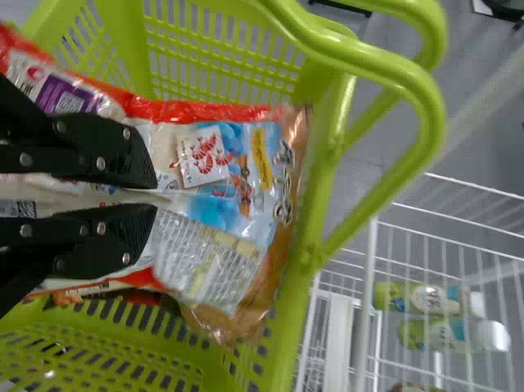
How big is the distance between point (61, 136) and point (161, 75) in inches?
11.72

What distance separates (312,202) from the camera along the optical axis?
24.1 cm

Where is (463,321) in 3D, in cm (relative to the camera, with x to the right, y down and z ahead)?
(31.6, 20.5, 51.2)

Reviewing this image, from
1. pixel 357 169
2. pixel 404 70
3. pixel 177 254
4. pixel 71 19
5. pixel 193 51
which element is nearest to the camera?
pixel 404 70

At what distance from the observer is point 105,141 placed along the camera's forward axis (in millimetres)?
139

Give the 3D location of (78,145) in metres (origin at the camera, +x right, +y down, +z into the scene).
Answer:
(-0.073, -0.019, 0.125)

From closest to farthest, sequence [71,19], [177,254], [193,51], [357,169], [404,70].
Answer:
[404,70] → [177,254] → [71,19] → [193,51] → [357,169]

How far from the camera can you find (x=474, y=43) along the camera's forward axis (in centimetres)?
176.2

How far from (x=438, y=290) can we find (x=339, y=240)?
488 millimetres

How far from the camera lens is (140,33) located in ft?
1.088

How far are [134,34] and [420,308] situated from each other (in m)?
0.608

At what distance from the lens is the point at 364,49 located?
0.109 meters

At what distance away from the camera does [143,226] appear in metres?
0.164

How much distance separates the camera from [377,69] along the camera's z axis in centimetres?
11.0

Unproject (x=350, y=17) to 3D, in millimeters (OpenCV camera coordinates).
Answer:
(442, -932, 1680)

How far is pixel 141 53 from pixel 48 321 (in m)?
0.307

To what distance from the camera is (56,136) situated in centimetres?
11.7

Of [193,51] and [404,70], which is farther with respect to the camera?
[193,51]

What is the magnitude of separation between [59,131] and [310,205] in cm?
16.8

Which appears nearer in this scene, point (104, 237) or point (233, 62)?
point (104, 237)

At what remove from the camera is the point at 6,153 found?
0.101m

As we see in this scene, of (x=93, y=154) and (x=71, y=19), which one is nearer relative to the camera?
(x=93, y=154)

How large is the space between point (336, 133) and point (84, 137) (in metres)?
0.172
